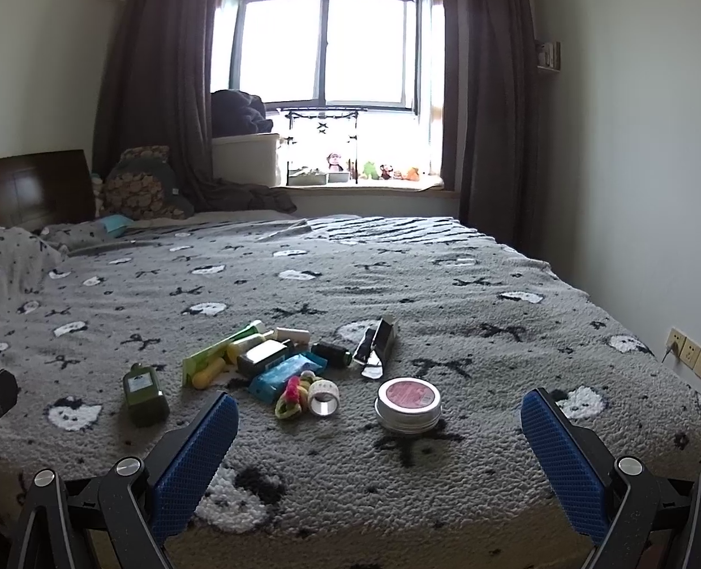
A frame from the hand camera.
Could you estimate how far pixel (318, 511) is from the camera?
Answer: Around 24.1cm
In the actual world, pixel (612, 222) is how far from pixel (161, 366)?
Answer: Around 167.4cm
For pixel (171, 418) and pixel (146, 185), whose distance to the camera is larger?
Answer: Pixel (146, 185)
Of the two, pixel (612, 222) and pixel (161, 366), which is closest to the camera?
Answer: Pixel (161, 366)
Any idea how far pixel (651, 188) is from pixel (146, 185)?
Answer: Around 236.2cm
